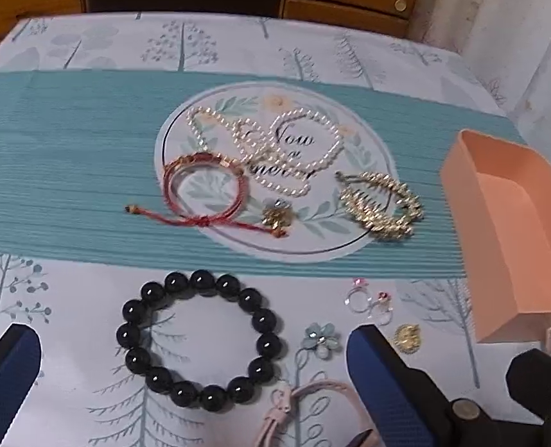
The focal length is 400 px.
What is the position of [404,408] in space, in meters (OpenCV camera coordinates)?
(0.033, 0.044, 0.084)

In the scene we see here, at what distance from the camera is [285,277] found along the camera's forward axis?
262 millimetres

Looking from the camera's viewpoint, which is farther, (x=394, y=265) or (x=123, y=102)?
(x=123, y=102)

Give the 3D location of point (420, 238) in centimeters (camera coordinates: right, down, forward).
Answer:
(11.9, 1.2, 30.5)

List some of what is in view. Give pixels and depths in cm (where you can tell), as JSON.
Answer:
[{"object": "pink watch band", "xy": [311, 440]}, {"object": "black bead bracelet", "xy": [199, 344]}, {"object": "flower charm", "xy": [321, 340], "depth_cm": 23.7}, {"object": "red cord bracelet", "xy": [205, 190]}, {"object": "gold leaf bracelet", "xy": [382, 206]}, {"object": "empty peach tray", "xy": [520, 231], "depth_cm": 33.1}]

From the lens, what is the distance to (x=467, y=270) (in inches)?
11.41

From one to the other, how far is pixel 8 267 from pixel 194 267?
130 millimetres

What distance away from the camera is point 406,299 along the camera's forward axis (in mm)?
268

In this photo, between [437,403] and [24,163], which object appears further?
[24,163]

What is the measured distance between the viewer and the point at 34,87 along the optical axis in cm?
33.6

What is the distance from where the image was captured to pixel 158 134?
319mm

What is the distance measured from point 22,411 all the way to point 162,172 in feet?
0.66

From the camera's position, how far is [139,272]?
24.2cm

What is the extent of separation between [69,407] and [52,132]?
0.24 metres

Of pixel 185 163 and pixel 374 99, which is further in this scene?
pixel 374 99

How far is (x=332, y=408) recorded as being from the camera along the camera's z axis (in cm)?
21.4

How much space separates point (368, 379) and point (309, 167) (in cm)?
23.5

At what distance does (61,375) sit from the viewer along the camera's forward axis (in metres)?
0.19
